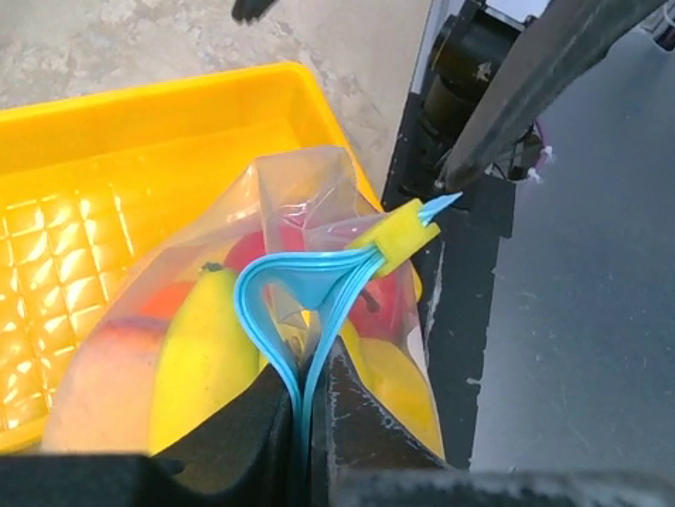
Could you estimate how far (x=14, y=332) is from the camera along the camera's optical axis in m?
0.439

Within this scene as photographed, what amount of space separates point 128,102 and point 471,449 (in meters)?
0.379

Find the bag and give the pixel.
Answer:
(304, 189)

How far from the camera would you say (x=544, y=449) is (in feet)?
1.537

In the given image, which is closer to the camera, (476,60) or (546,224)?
(476,60)

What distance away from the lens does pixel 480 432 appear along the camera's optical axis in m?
0.465

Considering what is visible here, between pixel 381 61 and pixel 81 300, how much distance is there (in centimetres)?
38.4

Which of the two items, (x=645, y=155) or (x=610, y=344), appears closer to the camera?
(x=610, y=344)

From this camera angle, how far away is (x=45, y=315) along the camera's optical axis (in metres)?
0.449

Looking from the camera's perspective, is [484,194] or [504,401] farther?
[484,194]

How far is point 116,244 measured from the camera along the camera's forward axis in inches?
19.15

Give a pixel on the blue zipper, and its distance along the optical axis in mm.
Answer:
(283, 309), 121 mm

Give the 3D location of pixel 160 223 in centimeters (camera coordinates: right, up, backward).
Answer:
(-14.6, 2.5, -50.4)

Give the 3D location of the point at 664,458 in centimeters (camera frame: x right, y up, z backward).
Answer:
(26.4, -16.5, -48.5)

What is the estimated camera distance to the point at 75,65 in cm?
56.1

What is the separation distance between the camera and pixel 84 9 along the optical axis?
1.951 ft

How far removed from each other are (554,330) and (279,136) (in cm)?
30.2

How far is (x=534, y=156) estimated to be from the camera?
59.5 centimetres

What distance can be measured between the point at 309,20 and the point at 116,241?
0.324 meters
